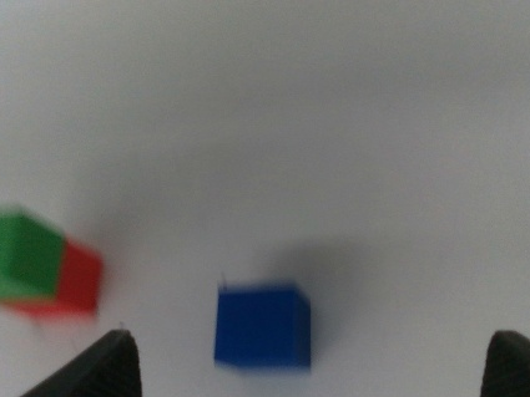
1. What's the sideways correction so the jaws line up with the blue cube @ 263,326? Give it in inches.
0.7 inches left, approximately.
2. how far ahead along the gripper direction is the blue cube @ 263,326
Give it in inches.
Approximately 7.5 inches.
